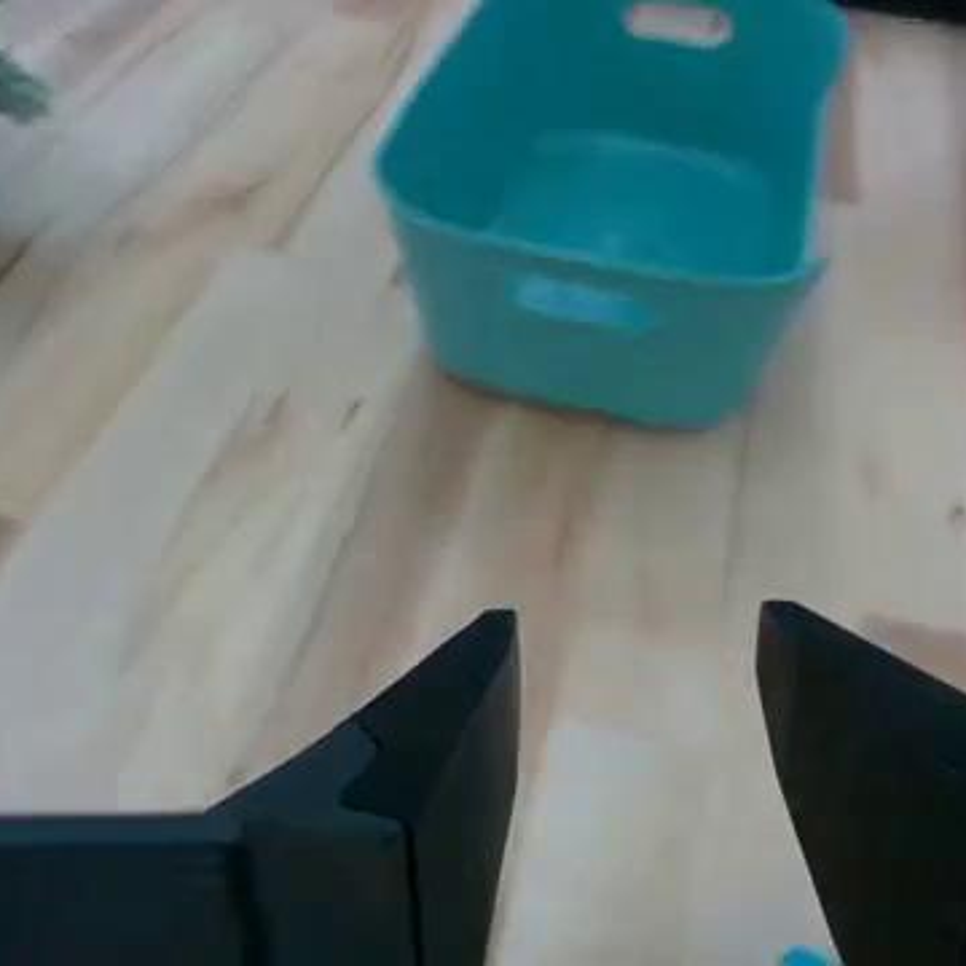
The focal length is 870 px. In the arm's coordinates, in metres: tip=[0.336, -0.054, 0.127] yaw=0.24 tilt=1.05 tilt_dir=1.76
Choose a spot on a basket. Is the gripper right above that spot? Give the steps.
Basket: at (597, 170)
Going straight down, the gripper lands at: (553, 924)
Error right in the picture ~ 0.019 m
Error up in the picture ~ 0.323 m
Picture right, in the arm's axes = (cos(yaw), sin(yaw)) = (cos(0.24), sin(0.24)) = (0.971, 0.238)
Picture up, in the arm's axes = (-sin(yaw), cos(yaw)) = (-0.238, 0.971)
Move = error right * picture right + error up * picture up = 0.019 * (0.971, 0.238) + 0.323 * (-0.238, 0.971) = (-0.058, 0.318) m
Target = tip + move = (0.336, -0.054) + (-0.058, 0.318) = (0.278, 0.264) m
Length of the move = sqrt((-0.058)**2 + 0.318**2) = 0.323 m
Lined up (within 0.02 m)? 0.323 >= 0.02, so no
